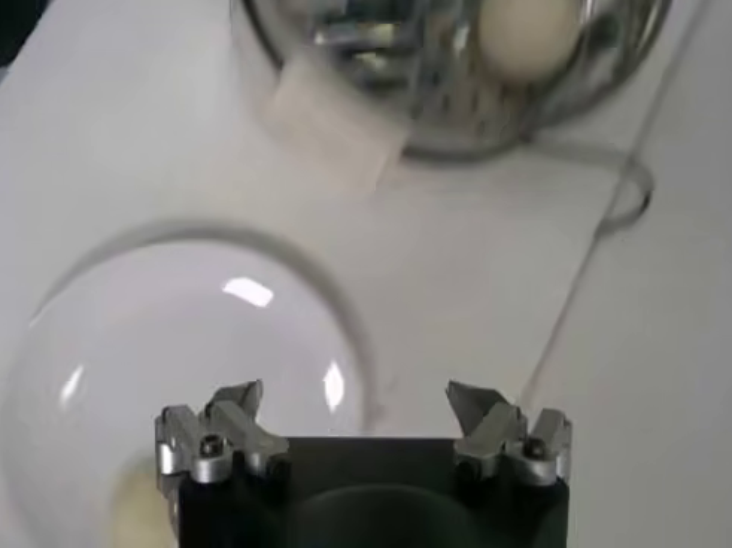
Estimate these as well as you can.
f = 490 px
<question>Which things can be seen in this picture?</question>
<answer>A black and silver gripper, a white dish with a pale yellow item, a shiny metal container with a handle, and a pale rounded object inside it.</answer>
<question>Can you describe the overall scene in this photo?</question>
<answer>A robot gripper with two open metal jaws hovers over a white surface. A shiny white dish with something pale yellow in it is at the lower left, and a reflective metal container holding a pale rounded object is at the top. A thin line runs diagonally across the surface on the right.</answer>
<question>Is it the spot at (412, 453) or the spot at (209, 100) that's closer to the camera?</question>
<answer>spot at (412, 453)</answer>
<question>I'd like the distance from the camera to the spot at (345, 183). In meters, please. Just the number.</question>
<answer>0.484</answer>
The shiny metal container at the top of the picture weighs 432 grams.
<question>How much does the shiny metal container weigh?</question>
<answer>The shiny metal container weighs 432 grams.</answer>
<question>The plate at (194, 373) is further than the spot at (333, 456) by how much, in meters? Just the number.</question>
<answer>0.281</answer>
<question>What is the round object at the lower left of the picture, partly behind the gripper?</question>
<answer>A shiny white plate or shallow bowl</answer>
